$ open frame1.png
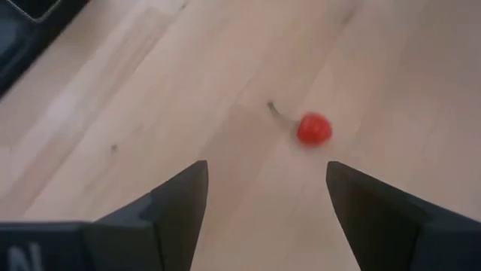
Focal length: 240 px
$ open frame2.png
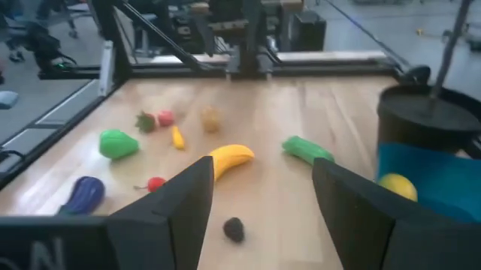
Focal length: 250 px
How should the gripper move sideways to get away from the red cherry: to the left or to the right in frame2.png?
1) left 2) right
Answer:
2
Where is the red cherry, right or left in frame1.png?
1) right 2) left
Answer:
1
